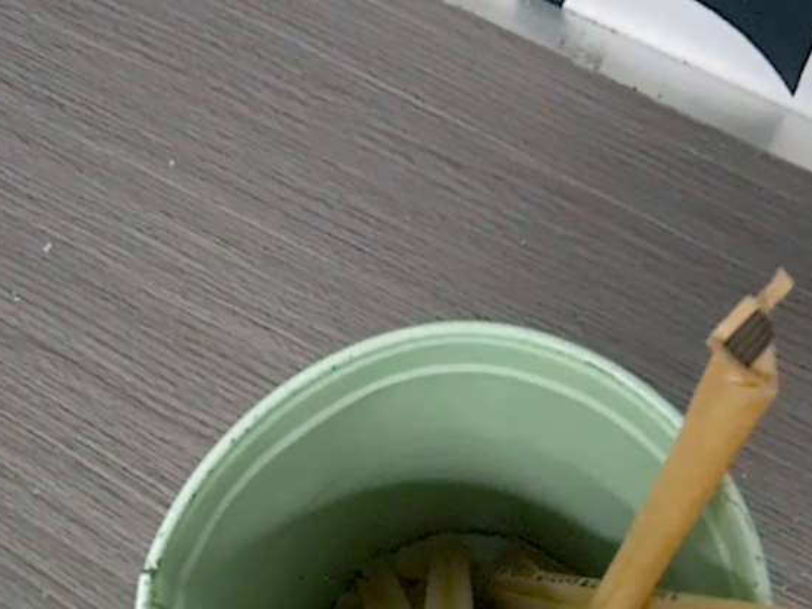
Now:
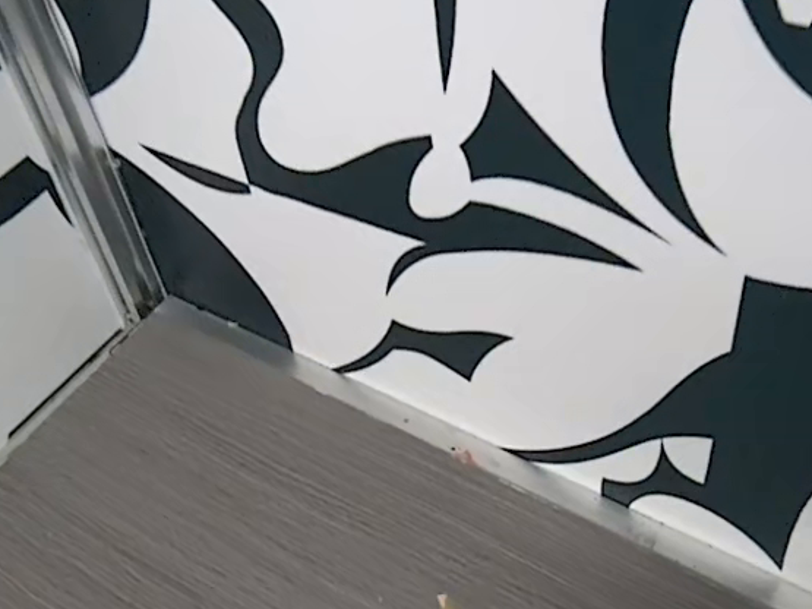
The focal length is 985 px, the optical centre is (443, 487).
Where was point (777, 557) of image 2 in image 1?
[791, 70]
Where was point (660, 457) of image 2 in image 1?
out of view
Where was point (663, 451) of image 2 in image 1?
out of view
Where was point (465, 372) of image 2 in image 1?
out of view
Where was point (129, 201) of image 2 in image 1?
out of view
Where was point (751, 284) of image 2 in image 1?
out of view
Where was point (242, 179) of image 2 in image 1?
out of view
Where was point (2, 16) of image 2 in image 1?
out of view
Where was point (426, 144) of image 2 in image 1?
out of view
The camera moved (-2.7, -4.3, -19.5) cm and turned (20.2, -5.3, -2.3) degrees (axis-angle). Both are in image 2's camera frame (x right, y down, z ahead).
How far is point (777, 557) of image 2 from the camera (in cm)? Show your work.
Match in image 1: (791, 70)
Lens distortion: small, but non-square pixels can throw off triangulation
Depth ~ 58.0 cm
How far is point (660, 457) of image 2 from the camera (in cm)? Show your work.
Match in image 1: out of view, so can't triangulate
Depth ~ 58.5 cm
